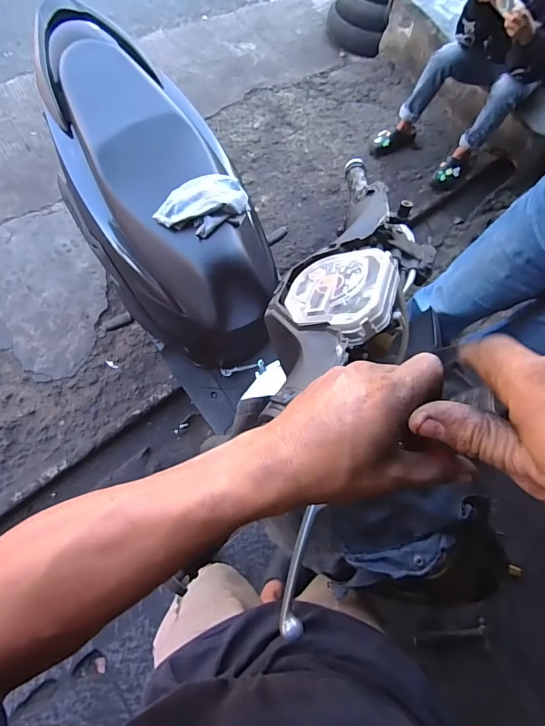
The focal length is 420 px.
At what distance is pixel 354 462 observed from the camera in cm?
25.1

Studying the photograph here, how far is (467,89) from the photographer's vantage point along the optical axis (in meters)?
1.782

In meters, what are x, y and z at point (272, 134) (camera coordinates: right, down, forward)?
(-0.004, -1.073, 1.894)

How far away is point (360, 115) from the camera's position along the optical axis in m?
1.916

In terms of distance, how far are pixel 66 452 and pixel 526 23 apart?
1938 millimetres

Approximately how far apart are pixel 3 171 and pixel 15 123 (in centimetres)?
29.9

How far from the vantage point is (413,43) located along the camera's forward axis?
1.889m

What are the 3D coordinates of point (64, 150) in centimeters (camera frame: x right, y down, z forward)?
(-47.4, -48.6, 89.9)

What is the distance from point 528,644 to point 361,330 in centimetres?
123.9

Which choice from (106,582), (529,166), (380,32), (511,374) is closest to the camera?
(511,374)

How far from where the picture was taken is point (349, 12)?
215.9 cm

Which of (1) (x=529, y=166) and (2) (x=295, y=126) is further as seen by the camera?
(2) (x=295, y=126)

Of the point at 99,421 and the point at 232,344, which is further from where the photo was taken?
the point at 99,421

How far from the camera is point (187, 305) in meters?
0.903

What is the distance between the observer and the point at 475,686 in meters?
1.159

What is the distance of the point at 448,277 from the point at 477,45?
1.145 meters

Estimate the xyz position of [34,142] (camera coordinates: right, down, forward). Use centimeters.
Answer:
(-108.7, -100.7, 179.3)

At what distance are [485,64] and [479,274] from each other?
45.86 inches

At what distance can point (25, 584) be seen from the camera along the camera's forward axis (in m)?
0.230

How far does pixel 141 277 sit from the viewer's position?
94.9 centimetres

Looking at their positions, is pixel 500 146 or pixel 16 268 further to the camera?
pixel 500 146

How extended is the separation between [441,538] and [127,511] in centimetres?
44.5

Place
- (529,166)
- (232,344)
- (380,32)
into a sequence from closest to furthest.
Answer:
(232,344) < (529,166) < (380,32)
